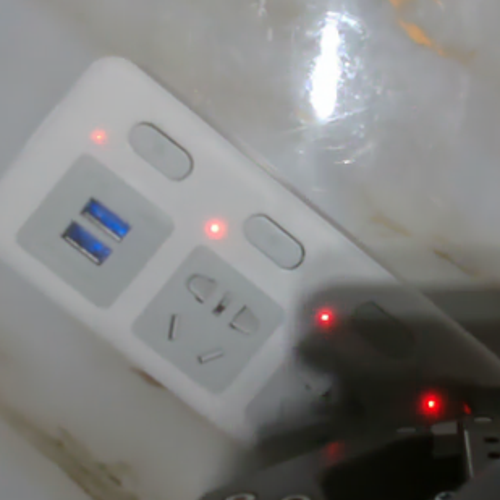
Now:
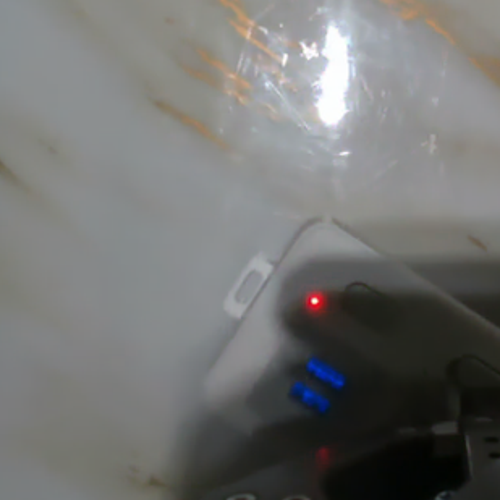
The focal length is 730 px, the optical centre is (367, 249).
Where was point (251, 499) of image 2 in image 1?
on the gripper
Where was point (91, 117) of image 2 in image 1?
out of view
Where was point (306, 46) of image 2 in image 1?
out of view
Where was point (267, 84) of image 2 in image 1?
out of view
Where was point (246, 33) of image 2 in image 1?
out of view
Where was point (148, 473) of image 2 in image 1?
out of view
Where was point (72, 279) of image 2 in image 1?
out of view
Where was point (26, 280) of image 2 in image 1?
out of view
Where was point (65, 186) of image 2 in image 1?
out of view
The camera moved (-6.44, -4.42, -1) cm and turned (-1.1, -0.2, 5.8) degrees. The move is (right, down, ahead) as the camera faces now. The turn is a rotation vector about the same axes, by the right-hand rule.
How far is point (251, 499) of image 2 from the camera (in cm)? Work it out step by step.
Same point in image 1: it moves with the camera, so can't triangulate
Estimated depth ≈ 11.2 cm
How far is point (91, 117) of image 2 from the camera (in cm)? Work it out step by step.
Same point in image 1: out of view, so can't triangulate
Estimated depth ≈ 24.3 cm
